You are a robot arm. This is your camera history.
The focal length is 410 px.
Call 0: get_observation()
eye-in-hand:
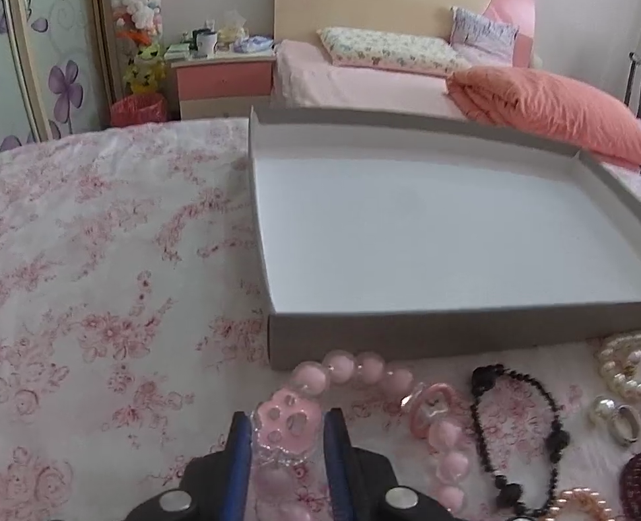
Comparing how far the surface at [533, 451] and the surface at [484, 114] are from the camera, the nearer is the surface at [533, 451].
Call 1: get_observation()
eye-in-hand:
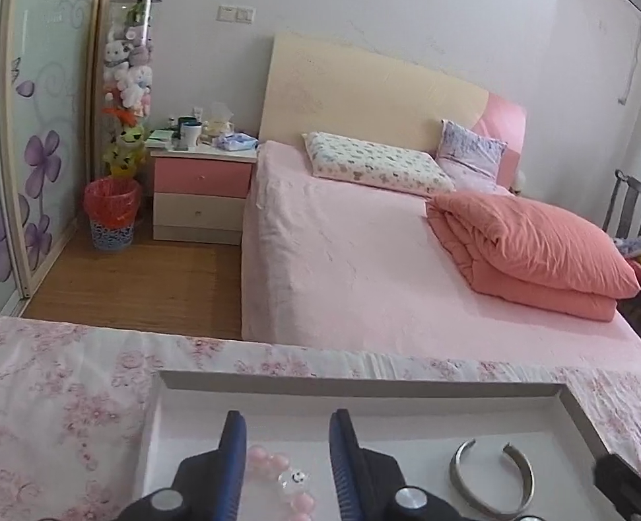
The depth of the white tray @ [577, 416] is 0.27 m.
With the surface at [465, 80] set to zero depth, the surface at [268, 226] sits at -0.77 m.
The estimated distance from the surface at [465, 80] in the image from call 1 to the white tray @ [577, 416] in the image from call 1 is 2.18 m.
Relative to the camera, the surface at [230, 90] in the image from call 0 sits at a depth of 1.74 m.
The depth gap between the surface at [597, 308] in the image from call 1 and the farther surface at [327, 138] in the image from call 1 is 0.70 m.
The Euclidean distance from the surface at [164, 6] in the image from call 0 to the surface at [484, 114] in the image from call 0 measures 1.59 m.
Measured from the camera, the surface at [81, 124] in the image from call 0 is 1.53 m away.
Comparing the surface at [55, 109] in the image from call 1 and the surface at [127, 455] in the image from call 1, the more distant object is the surface at [55, 109] in the image from call 1.
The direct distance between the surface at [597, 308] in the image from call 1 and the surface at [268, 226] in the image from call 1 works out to 1.15 m.
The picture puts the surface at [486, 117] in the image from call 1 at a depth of 2.08 m.
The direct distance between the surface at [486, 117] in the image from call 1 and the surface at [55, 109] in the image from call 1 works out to 2.15 m.
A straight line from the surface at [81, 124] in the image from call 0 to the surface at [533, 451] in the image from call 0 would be 1.94 m long.
